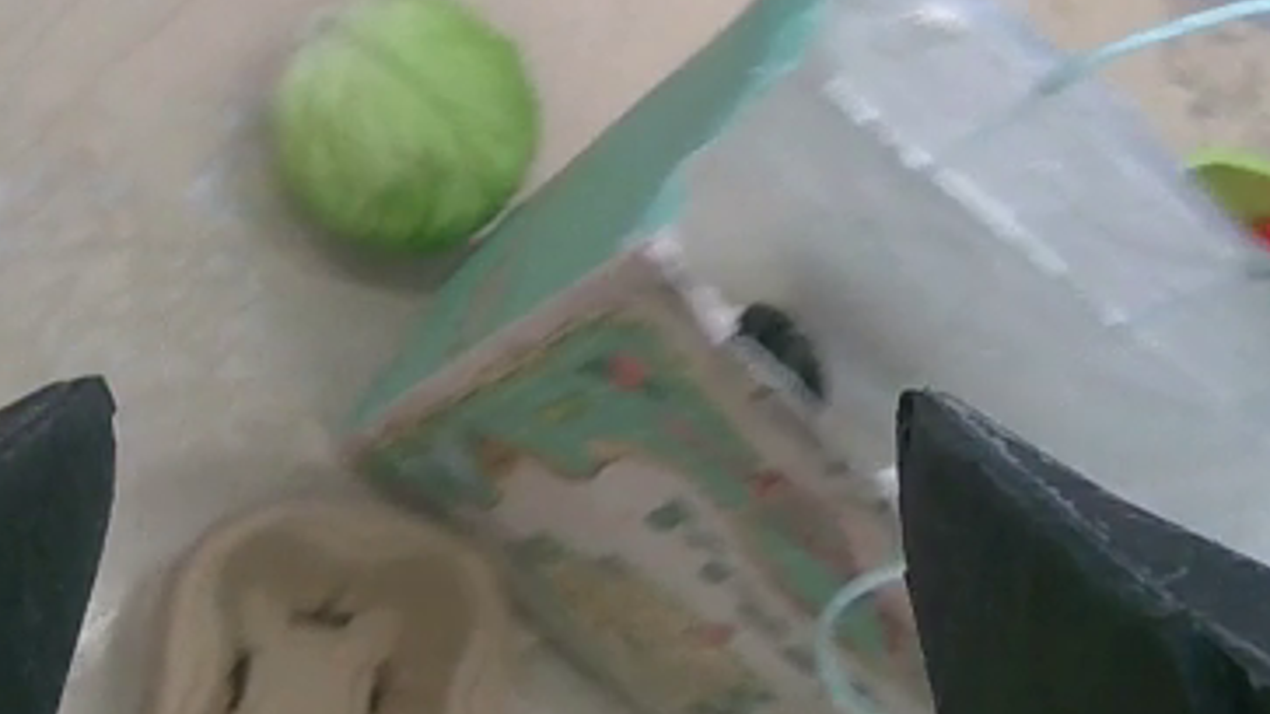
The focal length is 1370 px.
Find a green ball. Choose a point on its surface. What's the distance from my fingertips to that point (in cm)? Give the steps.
Where the fingertips would meet: pixel (499, 418), depth: about 14.8 cm
Green ball: pixel (400, 124), depth: about 47.2 cm
Ahead = object depth - fingertip depth = 47.2 - 14.8 = 32.4 cm
Right of the fingertips: about -5.2 cm
Down from the fingertips: about -4.8 cm
Total distance = sqrt(ahead^2 + right^2 + down^2) = sqrt(32.4^2 + (-5.2)^2 + (-4.8)^2) = 33.2 cm
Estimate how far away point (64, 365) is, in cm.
47.3
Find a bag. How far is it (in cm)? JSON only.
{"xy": [935, 285], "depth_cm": 41.8}
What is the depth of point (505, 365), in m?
0.358
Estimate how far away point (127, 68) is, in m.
0.522
